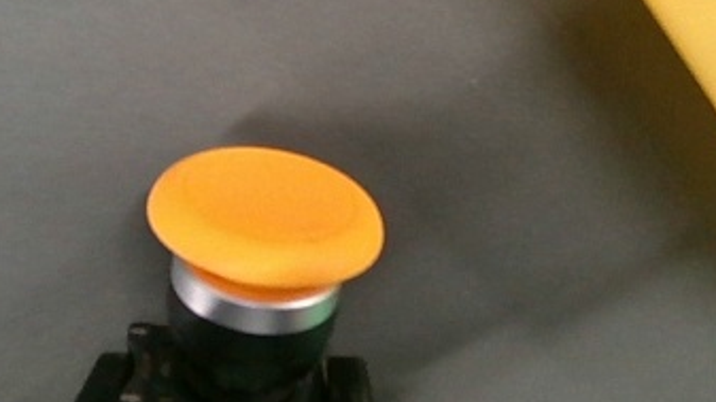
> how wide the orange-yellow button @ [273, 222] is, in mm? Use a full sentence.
The breadth of the orange-yellow button @ [273, 222] is about 38mm.
